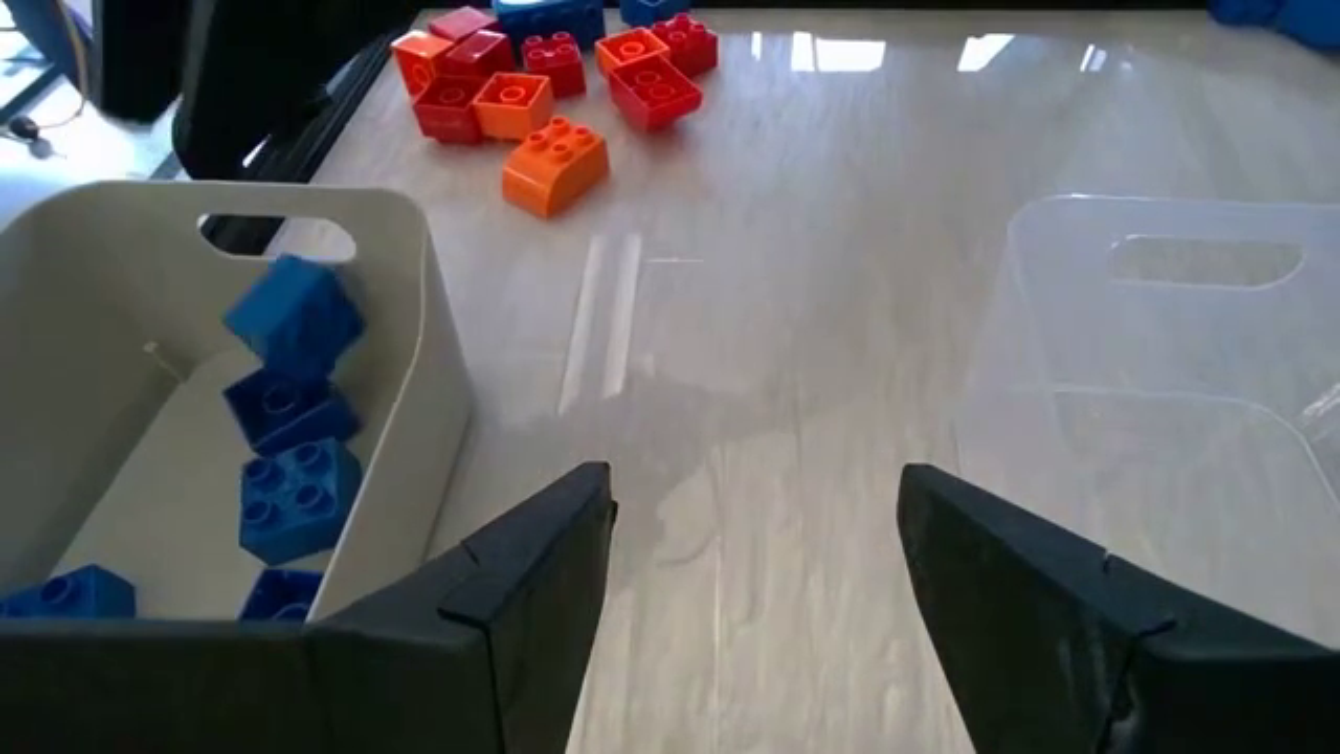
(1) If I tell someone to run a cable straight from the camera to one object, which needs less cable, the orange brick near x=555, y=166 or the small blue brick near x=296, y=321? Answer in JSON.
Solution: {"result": "the small blue brick"}
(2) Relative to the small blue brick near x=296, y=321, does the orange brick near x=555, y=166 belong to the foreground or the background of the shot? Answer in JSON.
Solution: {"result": "the background"}
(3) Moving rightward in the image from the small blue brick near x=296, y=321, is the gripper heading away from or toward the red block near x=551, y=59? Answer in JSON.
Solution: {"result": "toward"}
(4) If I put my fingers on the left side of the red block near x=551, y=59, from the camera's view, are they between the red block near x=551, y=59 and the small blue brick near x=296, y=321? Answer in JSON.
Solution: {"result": "yes"}
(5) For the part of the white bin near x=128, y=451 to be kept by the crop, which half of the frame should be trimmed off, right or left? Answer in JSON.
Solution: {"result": "right"}
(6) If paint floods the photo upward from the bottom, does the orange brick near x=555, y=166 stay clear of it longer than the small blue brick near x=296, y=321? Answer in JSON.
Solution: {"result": "yes"}
